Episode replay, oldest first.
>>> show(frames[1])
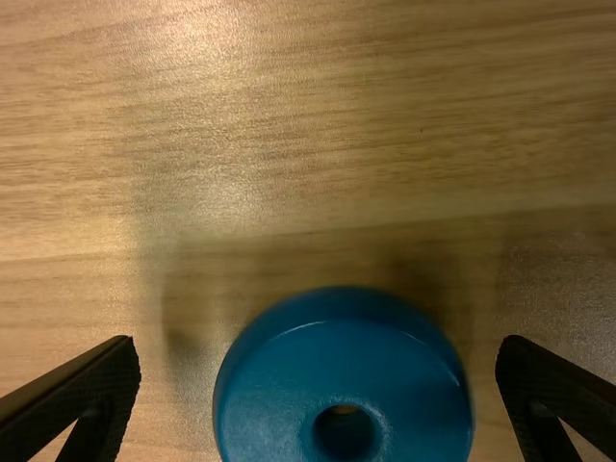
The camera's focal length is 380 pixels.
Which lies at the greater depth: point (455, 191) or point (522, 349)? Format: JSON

{"estimate": "point (455, 191)"}

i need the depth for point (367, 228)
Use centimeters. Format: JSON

{"estimate_cm": 10.0}

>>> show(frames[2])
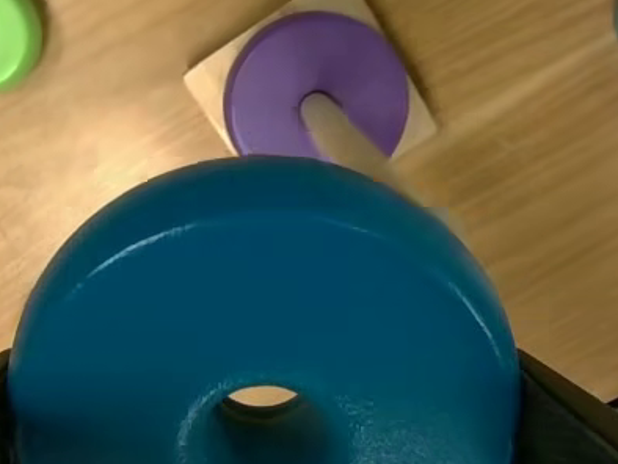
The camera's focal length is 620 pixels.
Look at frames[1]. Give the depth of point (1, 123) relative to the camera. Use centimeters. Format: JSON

{"estimate_cm": 9.7}

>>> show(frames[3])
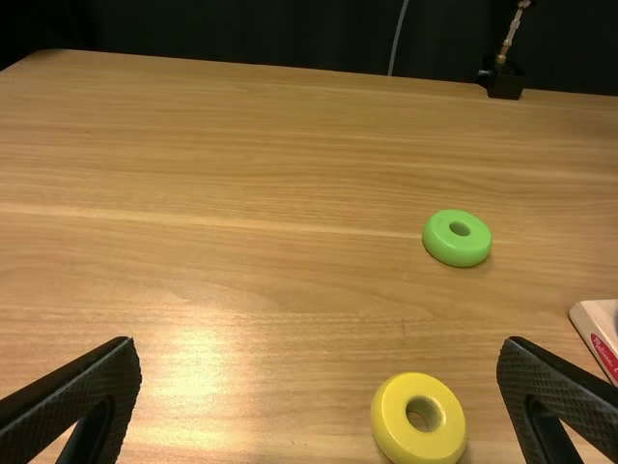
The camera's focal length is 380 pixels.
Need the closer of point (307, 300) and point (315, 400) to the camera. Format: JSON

{"estimate": "point (315, 400)"}

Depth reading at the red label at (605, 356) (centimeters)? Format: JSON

{"estimate_cm": 23.3}

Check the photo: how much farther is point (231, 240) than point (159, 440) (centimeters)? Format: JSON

{"estimate_cm": 10.8}

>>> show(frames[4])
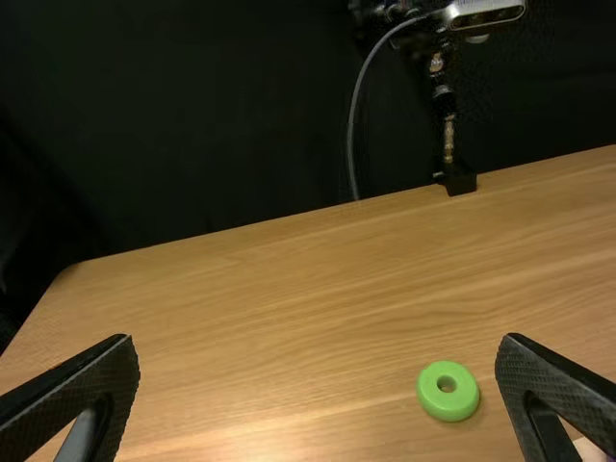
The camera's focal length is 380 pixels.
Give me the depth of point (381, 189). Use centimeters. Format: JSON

{"estimate_cm": 69.2}

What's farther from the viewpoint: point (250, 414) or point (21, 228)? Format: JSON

{"estimate": "point (21, 228)"}

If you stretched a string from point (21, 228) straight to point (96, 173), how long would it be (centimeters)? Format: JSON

{"estimate_cm": 14.5}

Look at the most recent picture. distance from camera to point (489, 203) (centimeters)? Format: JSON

{"estimate_cm": 56.6}

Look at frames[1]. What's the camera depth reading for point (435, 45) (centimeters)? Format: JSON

{"estimate_cm": 9.0}

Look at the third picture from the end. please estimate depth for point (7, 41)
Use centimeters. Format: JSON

{"estimate_cm": 24.5}

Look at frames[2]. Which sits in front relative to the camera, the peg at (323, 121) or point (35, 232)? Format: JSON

{"estimate": "peg at (323, 121)"}

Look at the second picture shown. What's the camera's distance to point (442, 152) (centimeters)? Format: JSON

{"estimate_cm": 30.5}

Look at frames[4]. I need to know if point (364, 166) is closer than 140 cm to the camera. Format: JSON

{"estimate": true}

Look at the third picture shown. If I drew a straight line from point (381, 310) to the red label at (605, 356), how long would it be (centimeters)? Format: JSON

{"estimate_cm": 14.0}

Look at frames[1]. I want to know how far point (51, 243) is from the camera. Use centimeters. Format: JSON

{"estimate_cm": 10.3}

